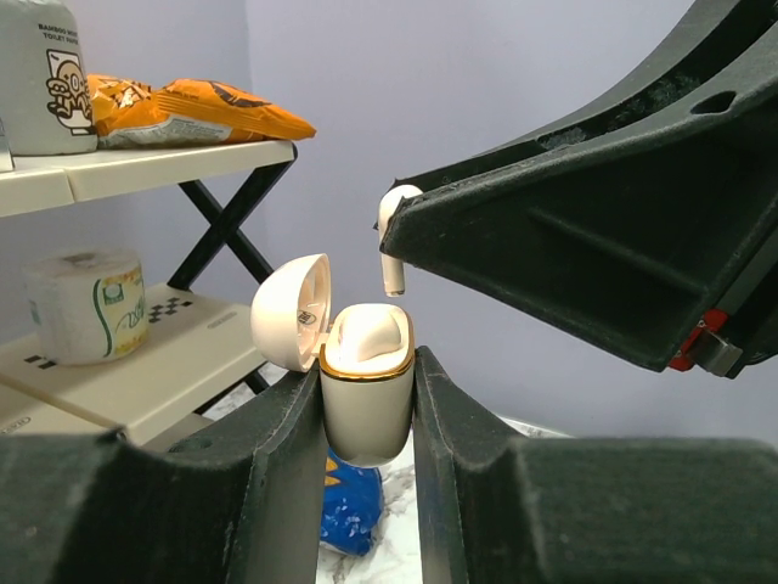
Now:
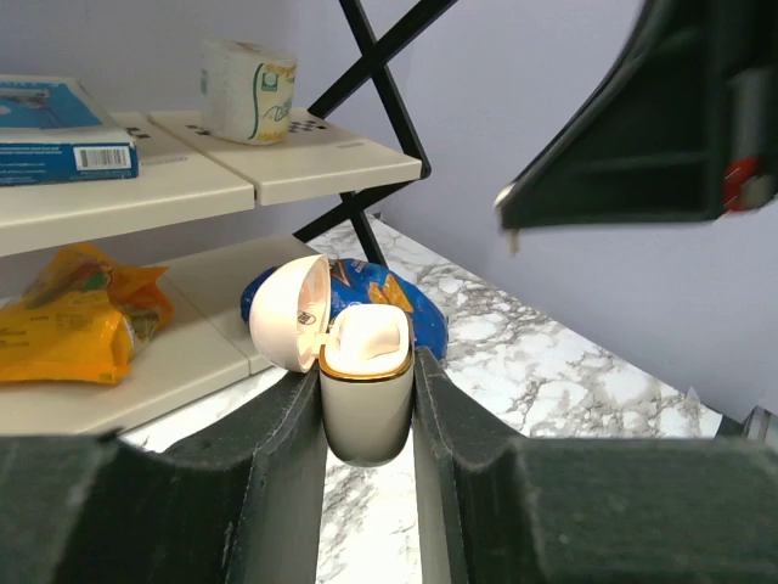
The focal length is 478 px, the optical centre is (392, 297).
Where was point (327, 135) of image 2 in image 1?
[195, 313]
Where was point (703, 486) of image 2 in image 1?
on the gripper
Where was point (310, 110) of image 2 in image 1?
[170, 283]
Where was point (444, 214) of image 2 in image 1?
hidden
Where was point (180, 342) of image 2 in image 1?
out of view
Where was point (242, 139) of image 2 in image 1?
[96, 359]
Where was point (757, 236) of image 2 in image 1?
hidden
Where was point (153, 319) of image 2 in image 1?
out of view
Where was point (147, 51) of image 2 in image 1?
out of view
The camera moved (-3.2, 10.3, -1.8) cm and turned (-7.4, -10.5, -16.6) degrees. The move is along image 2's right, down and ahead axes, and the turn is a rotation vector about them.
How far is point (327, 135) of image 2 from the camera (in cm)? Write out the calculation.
Match in image 1: (195, 313)
Lens distortion: small
Corrected for the turn = (195, 313) rotated by (7.4, 10.5, 16.6) degrees = (301, 210)
Shift in y = 210 − 135 = 75 px
Pixels from centre = 210 − 297 = -87 px
Depth = (focal length × move down − pixels from centre × move ahead) ÷ shift = (478 × 10.3 − (-87) × (-1.8)) ÷ 75 = (4923.4 − 156.6) ÷ 75 = 4766.8 ÷ 75 = 63.6 cm
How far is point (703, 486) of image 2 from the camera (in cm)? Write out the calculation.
Match in image 1: it moves with the camera, so can't triangulate
Depth ≈ 3.1 cm
